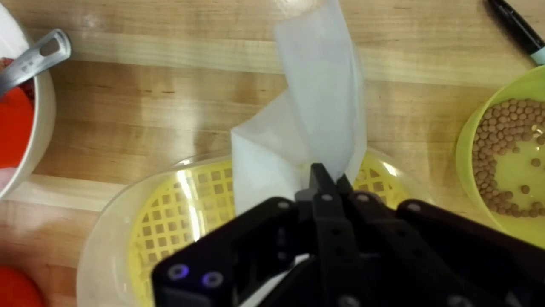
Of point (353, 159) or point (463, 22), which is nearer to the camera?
point (353, 159)

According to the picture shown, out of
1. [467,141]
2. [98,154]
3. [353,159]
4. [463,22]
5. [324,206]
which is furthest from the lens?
[98,154]

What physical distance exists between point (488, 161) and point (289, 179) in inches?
6.34

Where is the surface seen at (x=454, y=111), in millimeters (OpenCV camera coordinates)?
(140, -33, 240)

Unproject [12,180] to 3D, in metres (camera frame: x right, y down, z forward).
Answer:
(-0.167, 0.017, 0.201)

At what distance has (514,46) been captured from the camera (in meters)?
0.235

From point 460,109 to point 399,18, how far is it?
0.278ft

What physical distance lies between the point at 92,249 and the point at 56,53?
0.557 ft

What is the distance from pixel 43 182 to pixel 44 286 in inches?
3.70

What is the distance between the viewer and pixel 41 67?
0.641 ft

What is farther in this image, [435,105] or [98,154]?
[98,154]

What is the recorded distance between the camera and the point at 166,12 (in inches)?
10.50

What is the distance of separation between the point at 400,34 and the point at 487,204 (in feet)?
0.475

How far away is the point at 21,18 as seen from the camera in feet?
0.928

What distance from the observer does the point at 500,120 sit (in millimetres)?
229

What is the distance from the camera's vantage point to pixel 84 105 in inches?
10.85

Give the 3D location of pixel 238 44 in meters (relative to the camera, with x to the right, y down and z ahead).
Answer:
(-0.029, -0.090, 0.259)

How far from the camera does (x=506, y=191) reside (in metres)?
0.234

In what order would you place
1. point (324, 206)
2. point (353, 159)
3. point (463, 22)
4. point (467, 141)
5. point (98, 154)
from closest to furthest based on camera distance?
point (324, 206) < point (353, 159) < point (467, 141) < point (463, 22) < point (98, 154)

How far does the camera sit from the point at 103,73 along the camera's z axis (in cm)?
27.3

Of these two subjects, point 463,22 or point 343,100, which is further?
point 463,22

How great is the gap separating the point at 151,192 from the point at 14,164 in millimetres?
105

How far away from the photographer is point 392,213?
0.116m
